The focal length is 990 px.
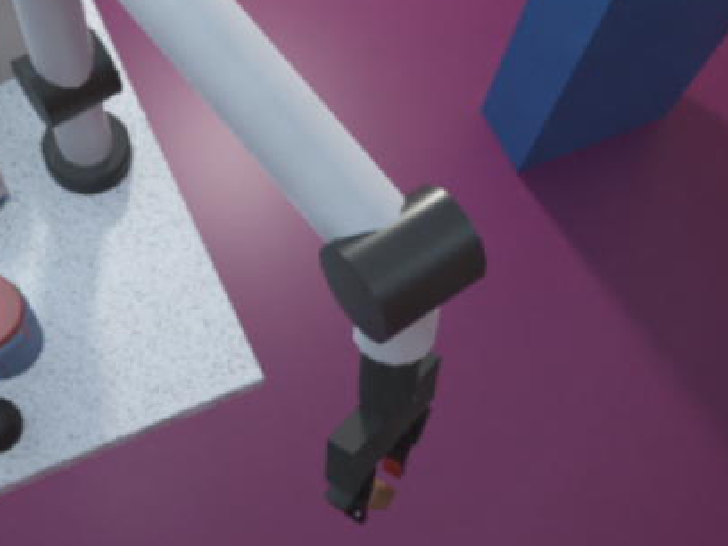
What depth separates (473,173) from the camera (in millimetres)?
2239

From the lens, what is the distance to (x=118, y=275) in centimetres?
111.8

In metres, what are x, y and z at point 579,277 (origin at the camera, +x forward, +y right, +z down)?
(2.170, 0.467, 0.010)

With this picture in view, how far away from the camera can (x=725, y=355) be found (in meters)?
2.138

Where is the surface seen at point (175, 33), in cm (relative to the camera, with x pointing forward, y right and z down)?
(65.4, -12.3, -15.7)

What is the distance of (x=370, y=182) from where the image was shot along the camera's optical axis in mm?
651

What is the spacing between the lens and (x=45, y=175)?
115.5 cm

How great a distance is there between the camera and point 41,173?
3.792 feet

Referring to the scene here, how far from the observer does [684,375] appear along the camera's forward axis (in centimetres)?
210.9

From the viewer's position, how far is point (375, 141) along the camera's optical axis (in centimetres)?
224.1

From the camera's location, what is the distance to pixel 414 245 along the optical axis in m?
0.638
